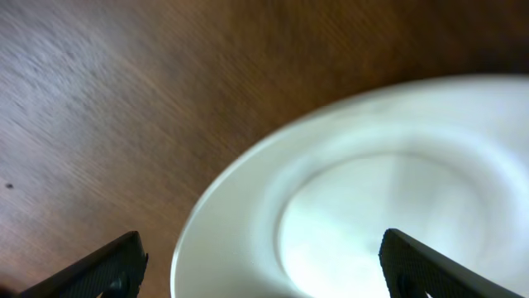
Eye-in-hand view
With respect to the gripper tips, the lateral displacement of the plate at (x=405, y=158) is 2.8 inches right.
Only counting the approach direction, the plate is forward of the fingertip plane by 1.9 inches.
